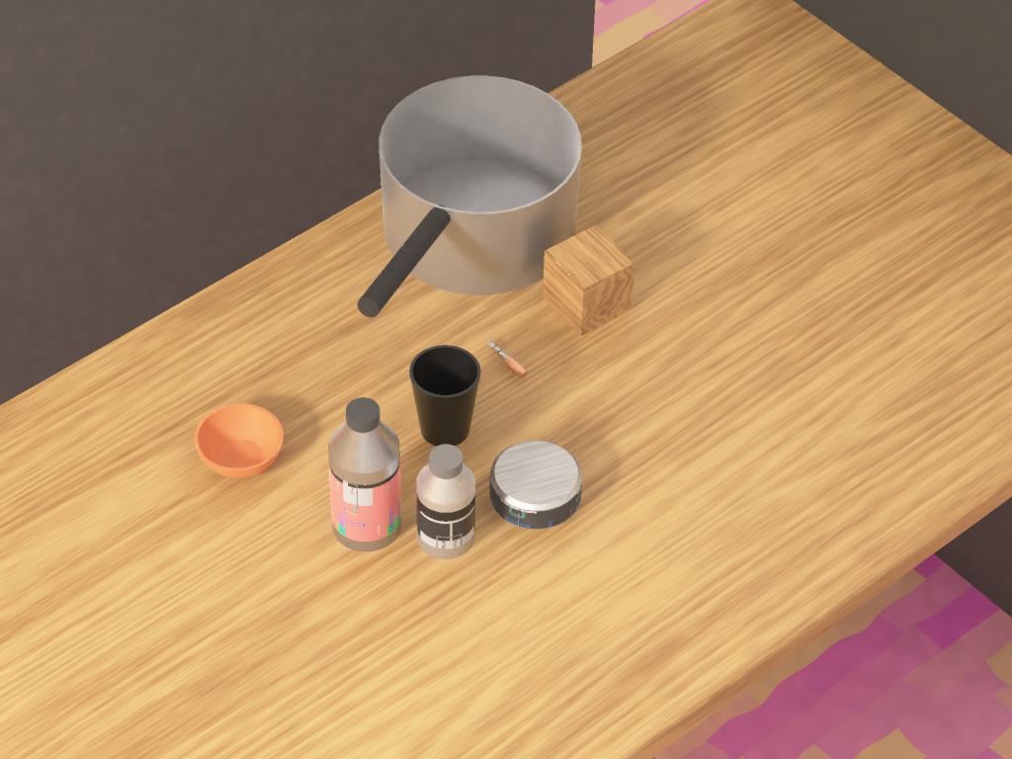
**Question:** Please estimate how far pixel [518, 276] lies from the plug at [509, 360]. Use metres. Leave out the unit.
**Answer:** 0.11

**Question:** Determine whether the bottle at [365, 479] is located at a distance greater than 5 m from the camera.
**Answer:** No

**Question:** How far is pixel [298, 369] to the pot at [474, 170] (metres)? Leave out the unit.
**Answer:** 0.32

